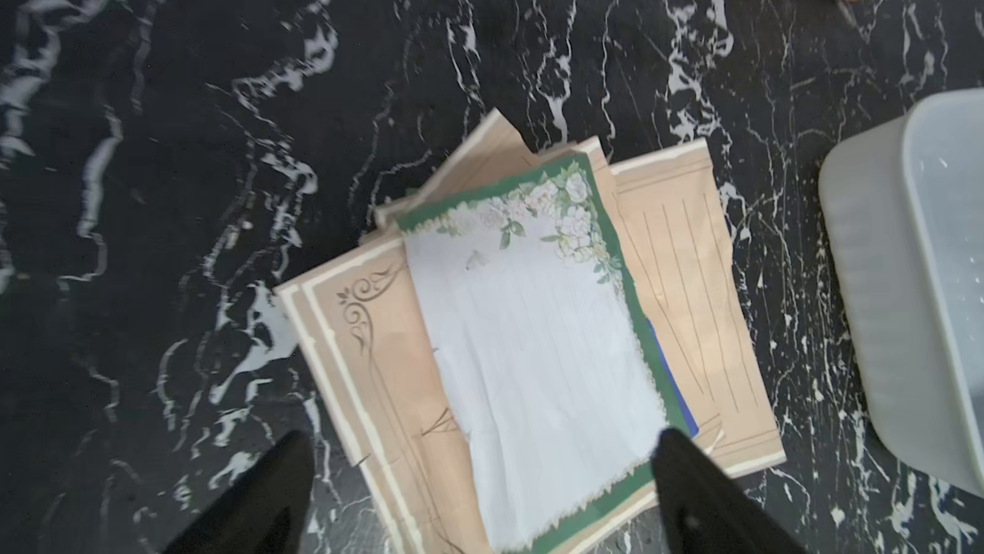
How big is the gap between the gripper tips and the white storage box at pixel (x=951, y=194)? Use centimetres. Round it.
43 cm
